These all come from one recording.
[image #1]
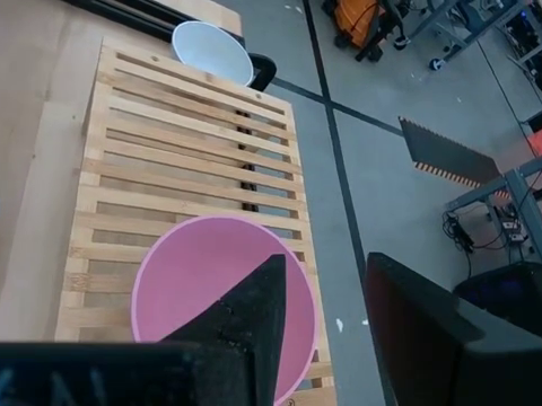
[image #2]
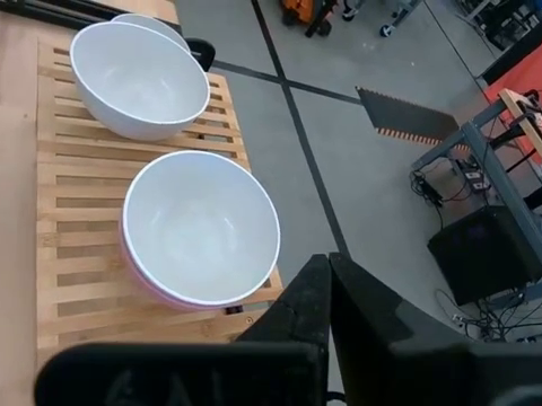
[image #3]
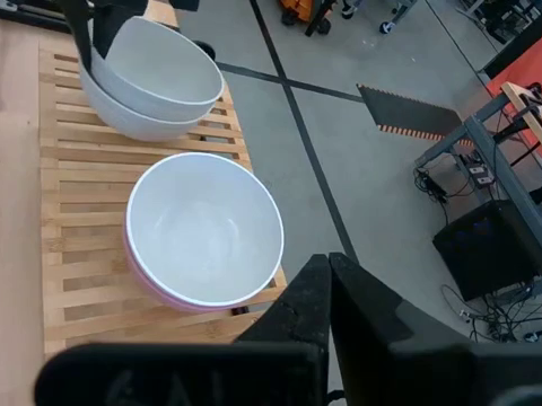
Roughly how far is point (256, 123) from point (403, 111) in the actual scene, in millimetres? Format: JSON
{"answer_mm": 1615}
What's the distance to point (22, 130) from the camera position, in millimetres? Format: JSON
{"answer_mm": 573}
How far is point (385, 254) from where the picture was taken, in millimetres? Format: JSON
{"answer_mm": 2086}
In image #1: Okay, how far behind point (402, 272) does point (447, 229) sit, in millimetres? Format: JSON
{"answer_mm": 2440}
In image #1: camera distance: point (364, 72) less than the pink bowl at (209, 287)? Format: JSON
{"answer": false}
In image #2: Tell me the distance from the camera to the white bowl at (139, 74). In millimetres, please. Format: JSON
{"answer_mm": 461}
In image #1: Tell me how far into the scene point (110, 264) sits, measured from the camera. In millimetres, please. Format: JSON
{"answer_mm": 312}
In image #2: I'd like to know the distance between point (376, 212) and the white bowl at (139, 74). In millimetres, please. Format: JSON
{"answer_mm": 2014}
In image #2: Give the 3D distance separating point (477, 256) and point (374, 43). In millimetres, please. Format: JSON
{"answer_mm": 2434}
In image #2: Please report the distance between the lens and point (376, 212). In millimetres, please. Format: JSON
{"answer_mm": 2282}
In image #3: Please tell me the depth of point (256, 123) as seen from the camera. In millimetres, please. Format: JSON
{"answer_mm": 2133}
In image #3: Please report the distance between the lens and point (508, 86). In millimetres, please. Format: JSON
{"answer_mm": 2181}
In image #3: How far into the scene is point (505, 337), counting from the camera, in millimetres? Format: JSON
{"answer_mm": 2162}
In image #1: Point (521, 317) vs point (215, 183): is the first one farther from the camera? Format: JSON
{"answer": true}
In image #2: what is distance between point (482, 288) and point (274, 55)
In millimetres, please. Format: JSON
{"answer_mm": 2053}
